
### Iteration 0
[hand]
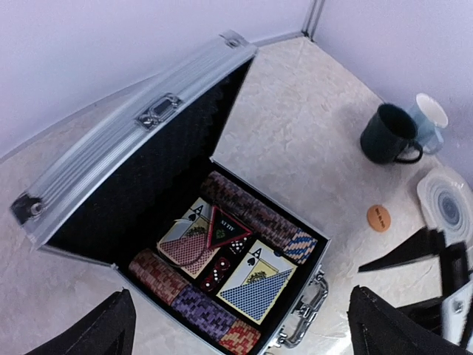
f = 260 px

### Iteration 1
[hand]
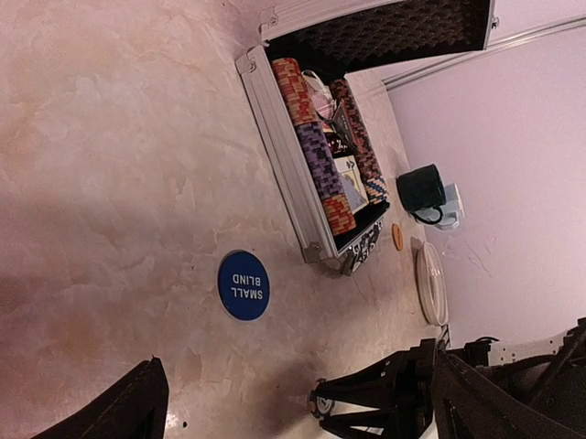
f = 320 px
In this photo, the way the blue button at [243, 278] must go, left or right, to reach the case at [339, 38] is right.
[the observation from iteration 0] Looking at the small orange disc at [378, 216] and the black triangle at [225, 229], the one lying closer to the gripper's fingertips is the black triangle.
